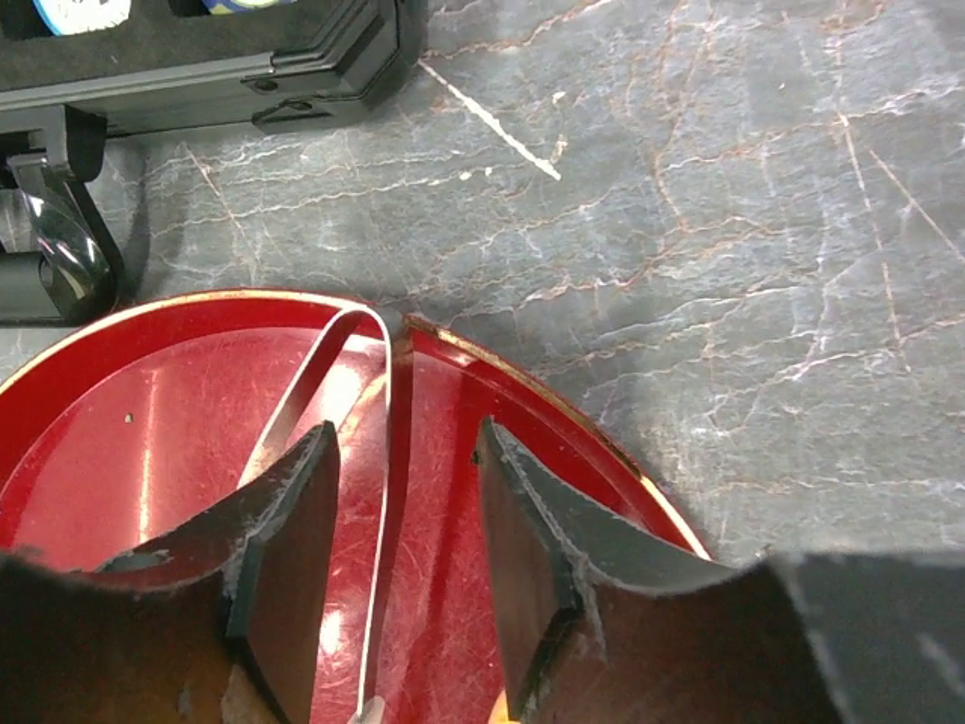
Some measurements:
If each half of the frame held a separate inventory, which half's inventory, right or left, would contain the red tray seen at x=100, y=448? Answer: Left.
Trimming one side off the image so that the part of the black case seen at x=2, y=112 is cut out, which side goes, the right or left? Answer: Left.
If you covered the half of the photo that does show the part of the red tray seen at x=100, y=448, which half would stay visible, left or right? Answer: Right.
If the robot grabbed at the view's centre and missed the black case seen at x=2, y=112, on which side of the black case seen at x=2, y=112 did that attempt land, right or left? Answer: Right.
